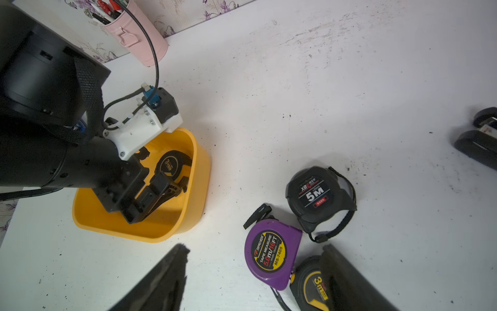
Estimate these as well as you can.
Along where the gripper points, the separation between its tips and the storage box at (199, 188) is 0.159 m.
In this image, the storage box at (199, 188) sits on the gripper's left.
The forward offset of the purple tape measure at (271, 253) from the gripper's fingertips along the gripper's pointing direction is 0.081 m.
Measured sideways from the fingers, the position of the purple tape measure at (271, 253) is 0.025 m right.
Measured from the fingertips, the black tape measure at (317, 197) is 0.146 m away.
